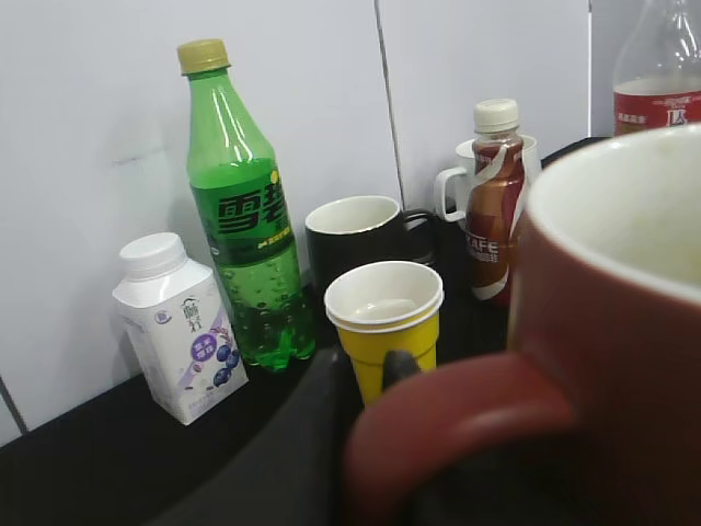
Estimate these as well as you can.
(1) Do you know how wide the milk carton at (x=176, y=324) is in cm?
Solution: The estimated width of the milk carton at (x=176, y=324) is 6.7 cm.
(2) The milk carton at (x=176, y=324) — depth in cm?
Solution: The milk carton at (x=176, y=324) appears at a camera distance of 35.1 cm.
